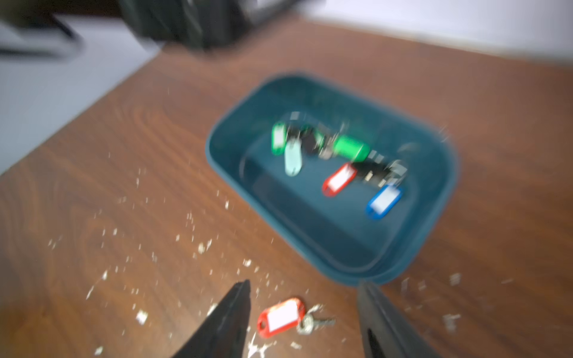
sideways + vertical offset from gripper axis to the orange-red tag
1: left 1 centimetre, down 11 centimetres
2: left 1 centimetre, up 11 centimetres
1: left 1 centimetre, down 11 centimetres
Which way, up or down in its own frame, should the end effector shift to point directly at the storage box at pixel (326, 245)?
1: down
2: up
1: down
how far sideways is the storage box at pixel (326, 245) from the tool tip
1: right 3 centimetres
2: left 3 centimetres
1: right 3 centimetres
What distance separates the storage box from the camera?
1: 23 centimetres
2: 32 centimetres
1: 23 centimetres
